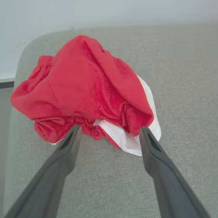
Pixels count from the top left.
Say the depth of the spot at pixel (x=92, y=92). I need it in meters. 0.151 meters
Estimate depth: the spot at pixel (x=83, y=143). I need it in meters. 0.213 meters
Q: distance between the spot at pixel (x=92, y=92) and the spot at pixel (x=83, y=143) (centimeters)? 9.3 centimeters
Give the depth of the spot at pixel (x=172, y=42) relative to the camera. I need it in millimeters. 308 millimeters
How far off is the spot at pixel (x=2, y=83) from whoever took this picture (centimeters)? 64.6 centimeters
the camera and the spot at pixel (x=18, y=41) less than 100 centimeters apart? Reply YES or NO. YES
